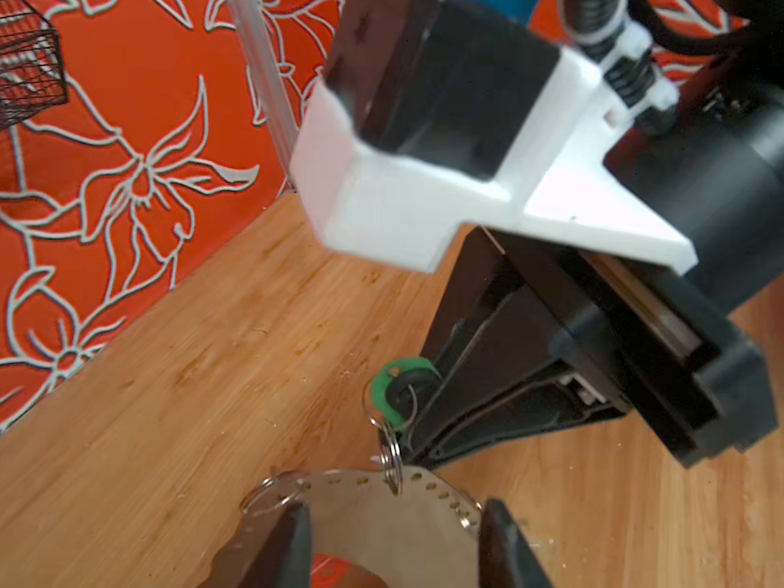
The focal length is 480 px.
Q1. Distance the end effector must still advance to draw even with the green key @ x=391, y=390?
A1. About 5.8 cm

